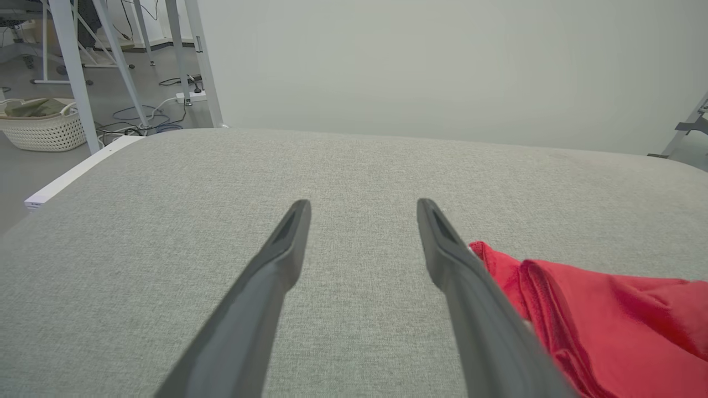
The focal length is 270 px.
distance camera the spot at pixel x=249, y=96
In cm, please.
68.0
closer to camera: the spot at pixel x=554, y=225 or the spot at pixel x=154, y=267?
spot at pixel x=154, y=267
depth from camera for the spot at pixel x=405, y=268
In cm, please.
23.0
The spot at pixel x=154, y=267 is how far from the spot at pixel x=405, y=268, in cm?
21.0
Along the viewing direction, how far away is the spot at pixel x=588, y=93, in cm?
60.6
